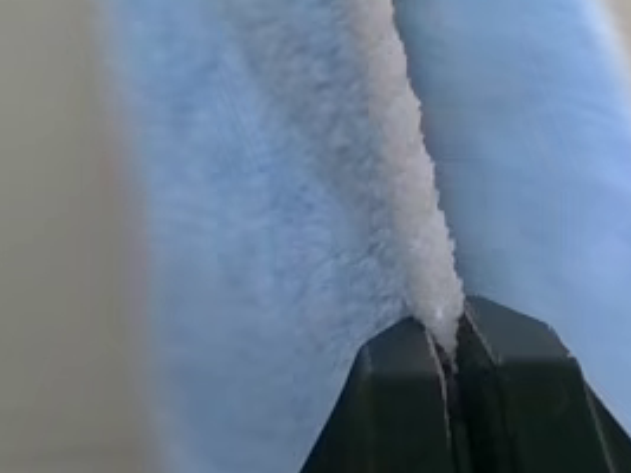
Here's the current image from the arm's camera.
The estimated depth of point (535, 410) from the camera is 0.068 metres.
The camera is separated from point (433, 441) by 0.068 metres.
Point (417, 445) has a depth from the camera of 0.068 metres.
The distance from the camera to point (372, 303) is 0.110 metres.
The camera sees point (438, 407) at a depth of 0.071 metres.
